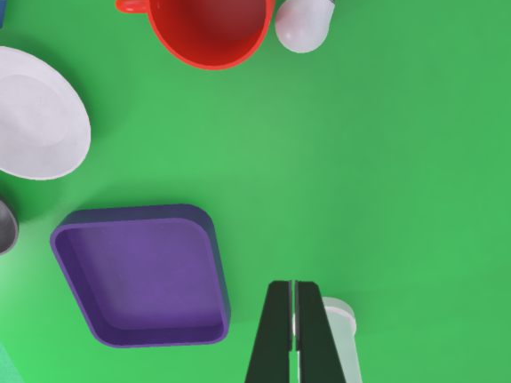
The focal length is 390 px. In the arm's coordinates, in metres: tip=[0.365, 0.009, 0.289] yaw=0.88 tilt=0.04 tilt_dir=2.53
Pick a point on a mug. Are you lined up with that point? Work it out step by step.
Mug: at (206, 12)
Where the gripper would land: (289, 64)
Error right in the image ≈ -0.079 m
Error up in the image ≈ 0.045 m
Image right, in the arm's axes = (cos(yaw), sin(yaw)) = (cos(0.88), sin(0.88)) = (0.637, 0.771)
Image up, in the arm's axes = (-sin(yaw), cos(yaw)) = (-0.771, 0.637)
Move = error right × image right + error up × image up = -0.079 × (0.637, 0.771) + 0.045 × (-0.771, 0.637) = (-0.085, -0.032) m
New position = tip + move = (0.365, 0.009) + (-0.085, -0.032) = (0.280, -0.023) m
Distance to move = √((-0.085)² + (-0.032)²) = 0.091 m
Lined up (within 0.02 m)? 0.091 ≥ 0.02, so no
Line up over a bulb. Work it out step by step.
Bulb: at (310, 12)
Where the gripper would land: (289, 64)
Error right in the image ≈ 0.015 m
Error up in the image ≈ 0.053 m
Image right, in the arm's axes = (cos(yaw), sin(yaw)) = (cos(0.88), sin(0.88)) = (0.637, 0.771)
Image up, in the arm's axes = (-sin(yaw), cos(yaw)) = (-0.771, 0.637)
Move = error right × image right + error up × image up = 0.015 × (0.637, 0.771) + 0.053 × (-0.771, 0.637) = (-0.031, 0.045) m
New position = tip + move = (0.365, 0.009) + (-0.031, 0.045) = (0.334, 0.054) m
Distance to move = √((-0.031)² + 0.045²) = 0.055 m
Lined up before moving (within 0.02 m)? 0.055 ≥ 0.02, so no
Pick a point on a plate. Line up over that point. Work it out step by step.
Plate: at (39, 119)
Where the gripper would land: (289, 64)
Error right in the image ≈ -0.264 m
Error up in the image ≈ -0.065 m
Image right, in the arm's axes = (cos(yaw), sin(yaw)) = (cos(0.88), sin(0.88)) = (0.637, 0.771)
Image up, in the arm's axes = (-sin(yaw), cos(yaw)) = (-0.771, 0.637)
Move = error right × image right + error up × image up = -0.264 × (0.637, 0.771) + (-0.065) × (-0.771, 0.637) = (-0.118, -0.245) m
New position = tip + move = (0.365, 0.009) + (-0.118, -0.245) = (0.247, -0.236) m
Distance to move = √((-0.118)² + (-0.245)²) = 0.272 m
Lined up before moving (within 0.02 m)? 0.272 ≥ 0.02, so no
